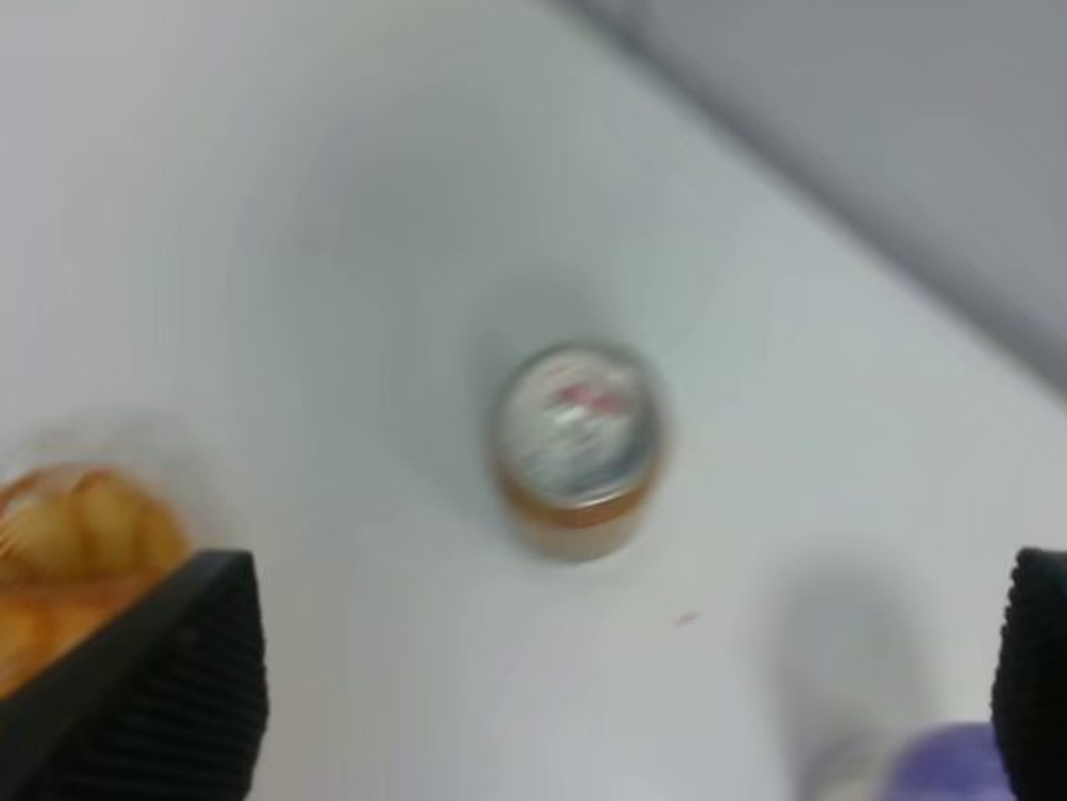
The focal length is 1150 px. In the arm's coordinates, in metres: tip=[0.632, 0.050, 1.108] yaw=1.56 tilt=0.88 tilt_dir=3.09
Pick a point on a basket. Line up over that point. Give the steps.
Basket: pixel (67, 556)
Where the gripper would land: below the image
Offset right in the image ≈ -0.182 m
Offset up in the image ≈ 0.110 m
Image right, in the arm's axes = (cos(yaw), sin(yaw)) = (cos(1.56), sin(1.56)) = (0.011, 1.000)
Image up, in the arm's axes = (-sin(yaw), cos(yaw)) = (-1.000, 0.011)
Move = offset right · image right + offset up · image up = -0.182 · (0.011, 1.000) + 0.110 · (-1.000, 0.011) = (-0.112, -0.181) m
New position = tip + move = (0.632, 0.050) + (-0.112, -0.181) = (0.520, -0.131) m
Distance to move = √((-0.112)² + (-0.181)²) = 0.213 m
Lined up before the move (within 0.02 m)? 0.213 ≥ 0.02, so no
